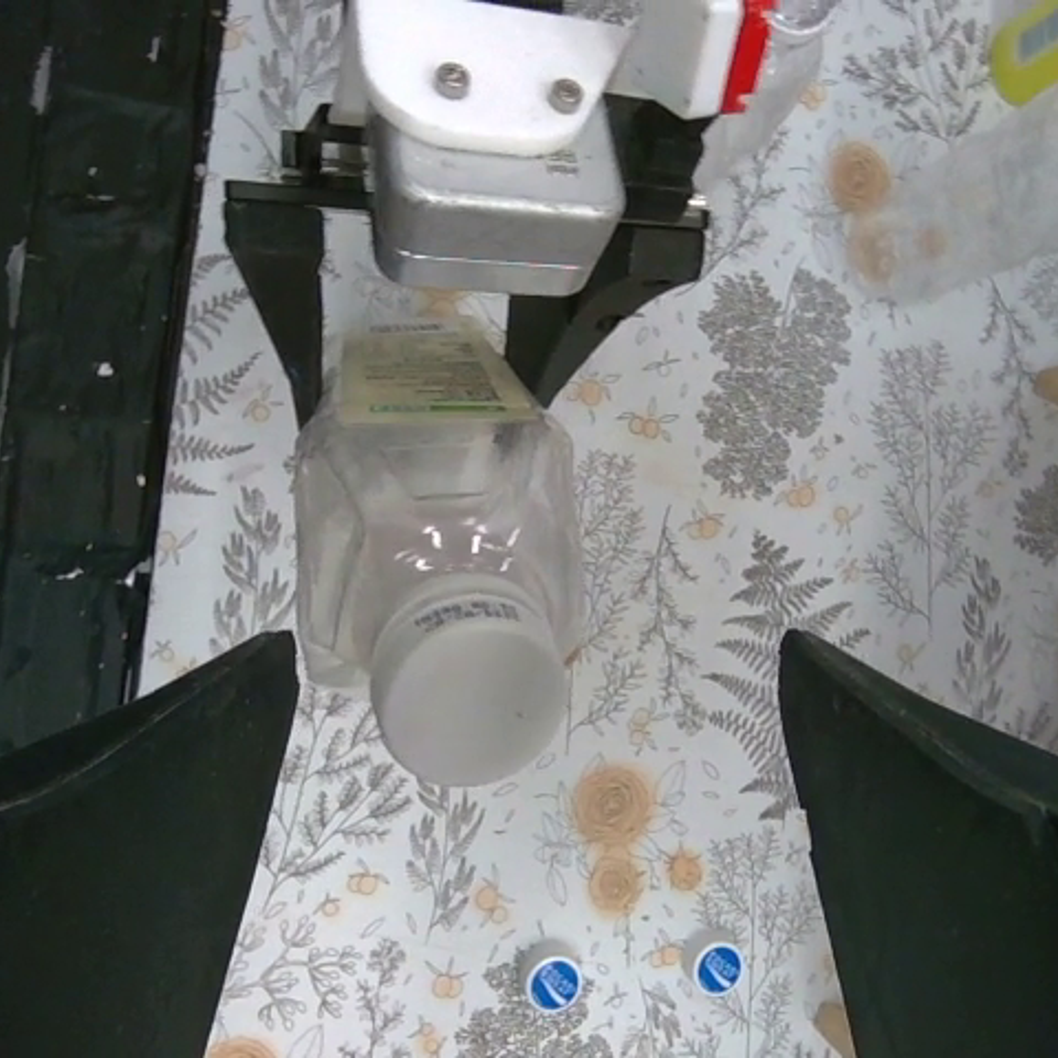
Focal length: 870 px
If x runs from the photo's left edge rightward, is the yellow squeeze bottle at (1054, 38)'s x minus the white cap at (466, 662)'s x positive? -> yes
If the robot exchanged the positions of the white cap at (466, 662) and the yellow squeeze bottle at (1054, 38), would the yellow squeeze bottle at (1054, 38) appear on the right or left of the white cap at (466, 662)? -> left
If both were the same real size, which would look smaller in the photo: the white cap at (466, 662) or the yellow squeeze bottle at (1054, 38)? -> the yellow squeeze bottle
